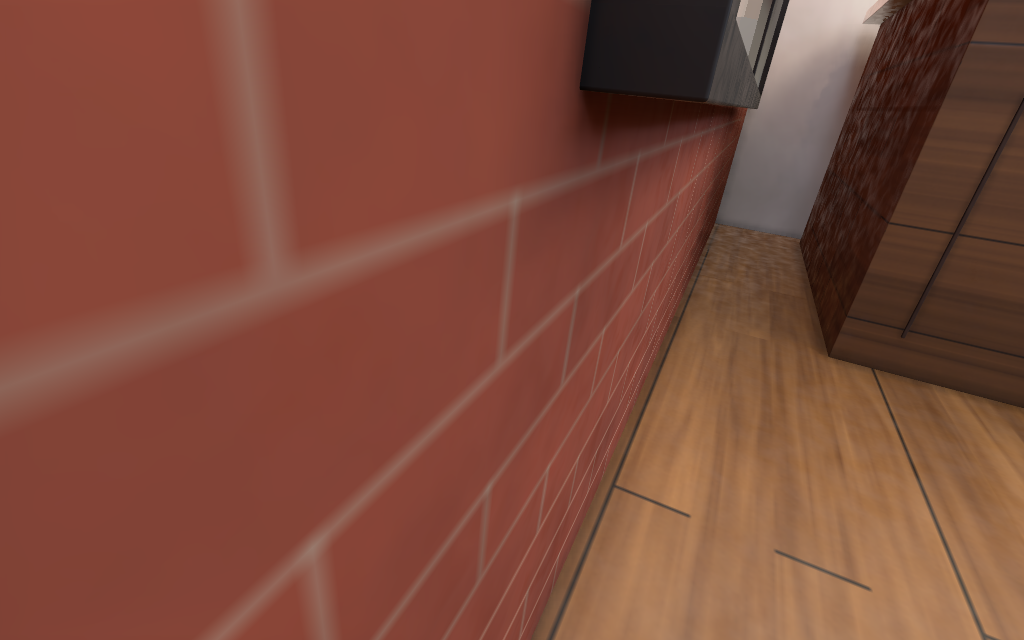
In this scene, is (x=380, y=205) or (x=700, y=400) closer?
(x=380, y=205)

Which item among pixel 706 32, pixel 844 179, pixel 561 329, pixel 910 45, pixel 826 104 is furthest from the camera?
pixel 826 104

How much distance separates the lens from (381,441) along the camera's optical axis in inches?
5.67

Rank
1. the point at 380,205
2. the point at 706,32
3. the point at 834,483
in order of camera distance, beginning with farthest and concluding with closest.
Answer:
1. the point at 834,483
2. the point at 706,32
3. the point at 380,205

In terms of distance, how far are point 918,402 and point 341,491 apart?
1376 mm

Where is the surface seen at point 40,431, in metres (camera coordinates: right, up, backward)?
(-0.064, -0.015, -0.065)

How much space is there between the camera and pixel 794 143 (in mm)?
2270

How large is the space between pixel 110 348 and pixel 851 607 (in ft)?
2.714

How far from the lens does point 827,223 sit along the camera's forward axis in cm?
178.6

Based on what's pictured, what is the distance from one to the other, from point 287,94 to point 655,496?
79.3 cm

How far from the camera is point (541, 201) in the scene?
8.21 inches

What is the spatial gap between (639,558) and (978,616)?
1.443 feet

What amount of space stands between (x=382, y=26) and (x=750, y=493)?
874 mm

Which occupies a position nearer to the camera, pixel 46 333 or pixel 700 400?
pixel 46 333

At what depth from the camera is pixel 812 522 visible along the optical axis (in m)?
0.740

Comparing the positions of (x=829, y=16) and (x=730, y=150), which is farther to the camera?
(x=829, y=16)

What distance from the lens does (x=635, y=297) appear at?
0.558m

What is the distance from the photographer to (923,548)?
0.715 metres

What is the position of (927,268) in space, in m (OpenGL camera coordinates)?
(0.954, 0.118, -1.094)

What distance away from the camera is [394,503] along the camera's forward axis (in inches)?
6.38

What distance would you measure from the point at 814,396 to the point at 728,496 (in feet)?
1.508

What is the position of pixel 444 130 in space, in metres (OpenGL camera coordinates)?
(-0.018, 0.052, -0.130)

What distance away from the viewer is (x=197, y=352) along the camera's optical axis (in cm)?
8.3
